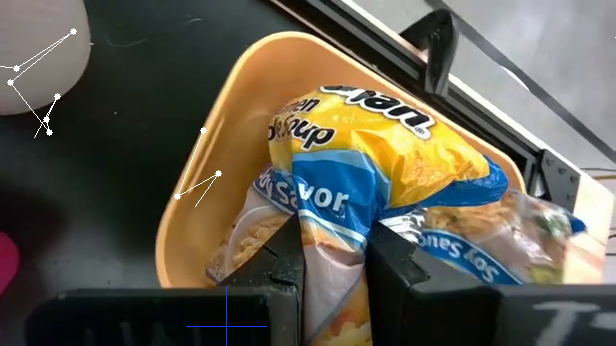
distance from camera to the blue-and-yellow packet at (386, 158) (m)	0.08
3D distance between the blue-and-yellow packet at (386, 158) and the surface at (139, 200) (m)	0.17
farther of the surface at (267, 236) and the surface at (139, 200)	surface at (139, 200)
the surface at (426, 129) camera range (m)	0.09
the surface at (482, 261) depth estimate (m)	0.18
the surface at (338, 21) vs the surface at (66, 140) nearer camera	surface at (66, 140)
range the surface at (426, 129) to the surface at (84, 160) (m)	0.20
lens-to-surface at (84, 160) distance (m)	0.19
